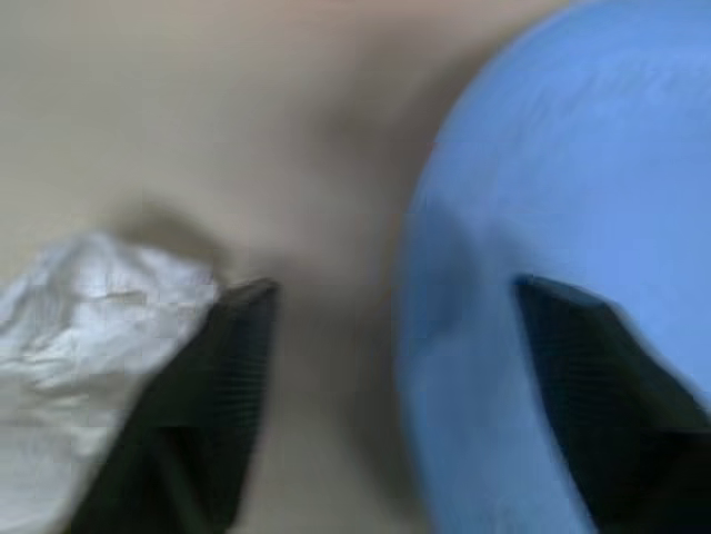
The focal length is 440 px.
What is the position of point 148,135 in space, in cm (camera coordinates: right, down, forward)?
(-5.6, -3.5, 11.9)

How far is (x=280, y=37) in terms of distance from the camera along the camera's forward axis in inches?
5.18

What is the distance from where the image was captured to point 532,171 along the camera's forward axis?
0.12m

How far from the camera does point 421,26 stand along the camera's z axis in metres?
0.13

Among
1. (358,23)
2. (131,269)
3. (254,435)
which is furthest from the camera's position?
(358,23)

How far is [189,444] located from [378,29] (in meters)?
0.12

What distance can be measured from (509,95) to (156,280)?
0.11 meters

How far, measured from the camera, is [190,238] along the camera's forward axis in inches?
4.42

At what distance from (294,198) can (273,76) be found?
3.9 cm

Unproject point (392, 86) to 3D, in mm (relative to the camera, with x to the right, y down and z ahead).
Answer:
(12, -53, 131)

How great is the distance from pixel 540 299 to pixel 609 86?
81mm

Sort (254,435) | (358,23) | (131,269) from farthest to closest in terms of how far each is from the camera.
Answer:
(358,23), (131,269), (254,435)

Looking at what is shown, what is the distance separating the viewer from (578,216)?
0.12 metres

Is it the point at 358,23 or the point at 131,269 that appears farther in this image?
the point at 358,23

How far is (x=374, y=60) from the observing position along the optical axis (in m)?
0.13

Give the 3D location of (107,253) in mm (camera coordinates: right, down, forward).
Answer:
(-59, -3, 105)

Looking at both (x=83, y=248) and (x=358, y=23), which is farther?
(x=358, y=23)

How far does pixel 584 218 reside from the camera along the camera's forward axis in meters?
0.12

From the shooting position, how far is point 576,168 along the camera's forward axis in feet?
0.41

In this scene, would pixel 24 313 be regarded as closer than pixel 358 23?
Yes

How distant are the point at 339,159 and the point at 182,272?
52 mm

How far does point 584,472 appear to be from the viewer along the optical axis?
0.07m

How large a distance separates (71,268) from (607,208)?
0.14m
